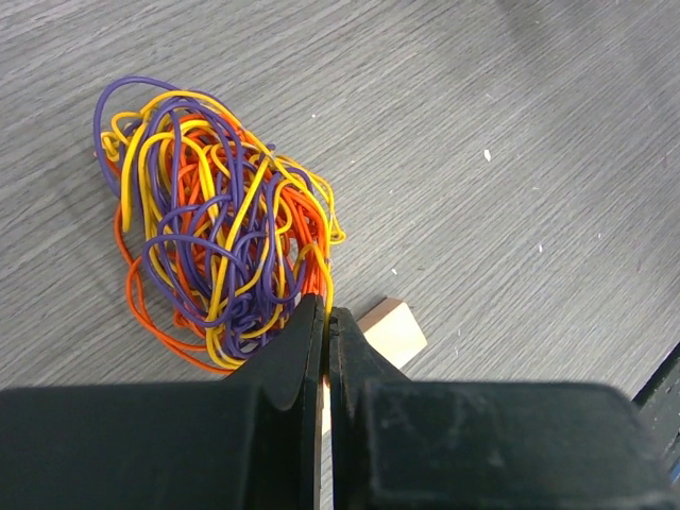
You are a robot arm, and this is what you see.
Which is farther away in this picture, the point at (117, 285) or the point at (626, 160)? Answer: The point at (626, 160)
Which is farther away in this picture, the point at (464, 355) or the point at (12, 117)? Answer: The point at (464, 355)
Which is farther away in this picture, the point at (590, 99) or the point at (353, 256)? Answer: The point at (590, 99)
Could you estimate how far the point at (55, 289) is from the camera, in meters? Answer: Roughly 0.158 m
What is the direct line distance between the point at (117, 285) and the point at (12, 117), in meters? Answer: Roughly 0.065 m
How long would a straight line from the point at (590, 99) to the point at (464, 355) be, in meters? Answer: Roughly 0.168 m
